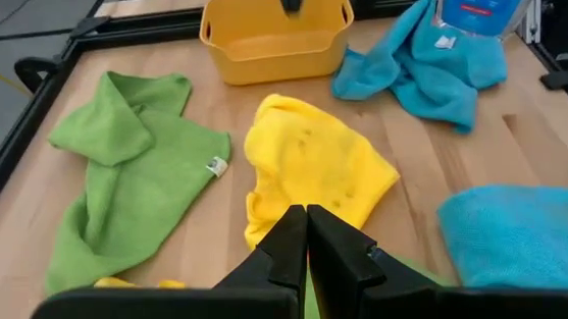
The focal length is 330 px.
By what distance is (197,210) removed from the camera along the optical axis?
37.0 centimetres

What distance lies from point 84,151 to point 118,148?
0.042 meters

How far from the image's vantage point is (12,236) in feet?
1.209

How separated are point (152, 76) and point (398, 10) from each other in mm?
429

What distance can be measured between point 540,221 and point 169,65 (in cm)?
53.7

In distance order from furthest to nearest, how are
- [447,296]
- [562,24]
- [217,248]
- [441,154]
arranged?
[562,24], [441,154], [217,248], [447,296]

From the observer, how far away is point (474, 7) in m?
0.482

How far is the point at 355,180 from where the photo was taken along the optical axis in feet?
1.139

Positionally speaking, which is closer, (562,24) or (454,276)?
(454,276)

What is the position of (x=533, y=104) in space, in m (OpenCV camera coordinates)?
(0.316, -0.069, 0.424)

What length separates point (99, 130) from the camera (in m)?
0.401

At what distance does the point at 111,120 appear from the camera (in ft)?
1.341

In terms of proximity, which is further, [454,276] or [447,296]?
[454,276]

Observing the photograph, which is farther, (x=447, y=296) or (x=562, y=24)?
(x=562, y=24)

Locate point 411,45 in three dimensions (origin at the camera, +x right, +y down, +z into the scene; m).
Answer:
(0.167, -0.150, 0.441)

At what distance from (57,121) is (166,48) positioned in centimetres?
21.7

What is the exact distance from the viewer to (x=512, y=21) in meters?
0.475

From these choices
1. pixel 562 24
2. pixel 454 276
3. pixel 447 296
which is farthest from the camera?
pixel 562 24

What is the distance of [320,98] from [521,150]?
0.248m

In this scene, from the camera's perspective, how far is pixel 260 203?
0.333 metres

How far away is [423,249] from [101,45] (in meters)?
0.625

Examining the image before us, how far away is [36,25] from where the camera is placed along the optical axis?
8.460 ft

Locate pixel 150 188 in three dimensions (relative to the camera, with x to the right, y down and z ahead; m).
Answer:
(-0.159, 0.034, 0.387)
